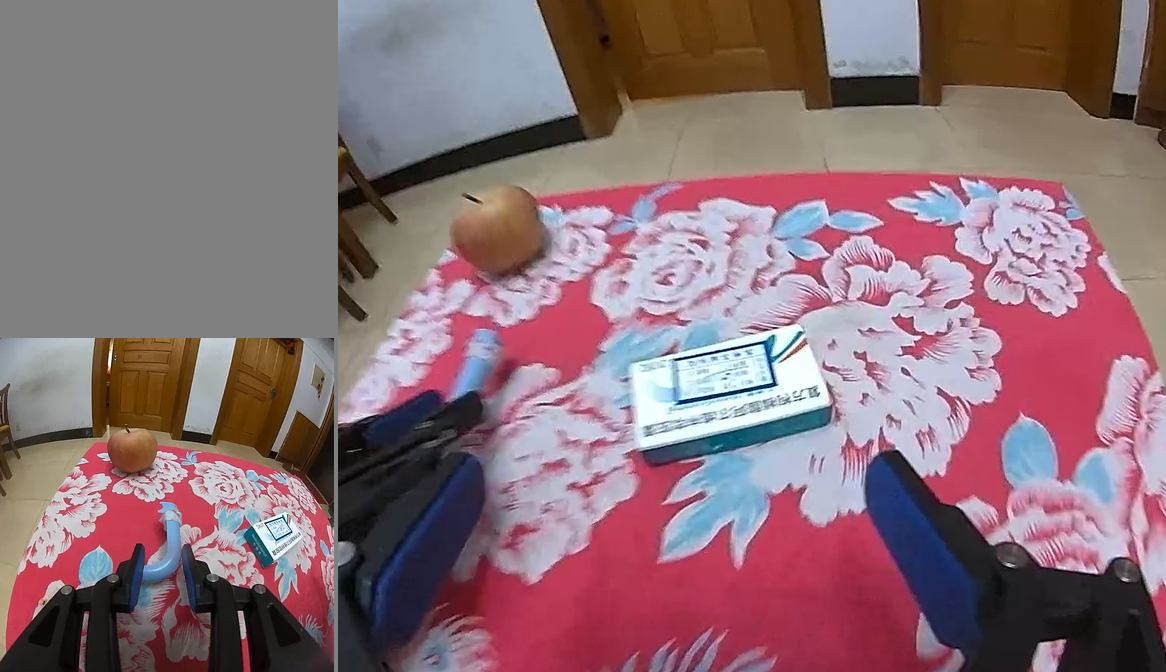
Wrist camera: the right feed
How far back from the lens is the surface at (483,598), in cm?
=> 17.3
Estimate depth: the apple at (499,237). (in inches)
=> 11.7
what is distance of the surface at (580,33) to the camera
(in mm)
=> 1449
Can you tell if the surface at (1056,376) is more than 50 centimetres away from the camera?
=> nope
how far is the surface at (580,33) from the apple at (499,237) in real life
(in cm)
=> 164.3
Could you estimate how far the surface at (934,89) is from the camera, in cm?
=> 157.1
